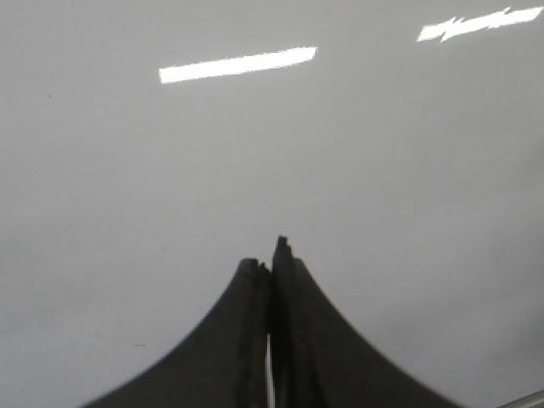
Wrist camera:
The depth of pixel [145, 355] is 35.4 cm.
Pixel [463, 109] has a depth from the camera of 39.0 cm.
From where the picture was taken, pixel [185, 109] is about 33.1 cm away.
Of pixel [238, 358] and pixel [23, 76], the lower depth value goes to pixel [238, 358].
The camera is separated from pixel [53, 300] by 33.1 cm.
